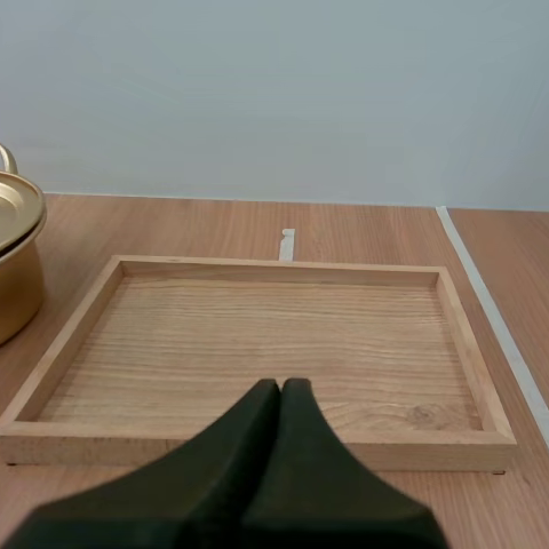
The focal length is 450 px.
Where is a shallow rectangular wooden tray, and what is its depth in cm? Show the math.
Location: (168, 337)
Edge pixels: (43, 359), (485, 367)
Span in pixels = √((485 - 43)² + (367 - 359)²) = 442 px
Physical span ≈ 26.0 cm
Depth = focal length · physical span / span in pixels = 450 · 26.0 / 442 = 26.5 cm
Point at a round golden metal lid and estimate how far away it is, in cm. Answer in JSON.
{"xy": [4, 206], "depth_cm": 30.2}
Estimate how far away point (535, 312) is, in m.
0.35
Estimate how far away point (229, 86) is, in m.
0.41
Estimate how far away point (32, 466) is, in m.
0.22
